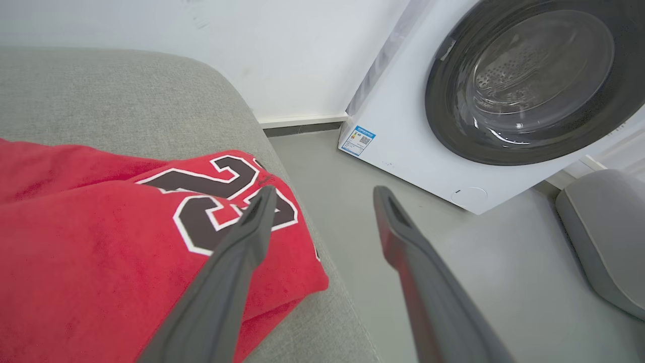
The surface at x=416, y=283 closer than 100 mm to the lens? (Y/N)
Y.
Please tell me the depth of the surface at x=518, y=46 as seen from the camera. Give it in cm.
About 51.1 cm.
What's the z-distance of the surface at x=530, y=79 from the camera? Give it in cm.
About 55.2 cm.
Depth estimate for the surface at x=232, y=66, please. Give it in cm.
About 50.8 cm.
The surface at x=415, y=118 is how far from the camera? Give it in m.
About 0.664 m.
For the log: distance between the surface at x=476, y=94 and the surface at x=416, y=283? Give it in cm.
About 66.3 cm.
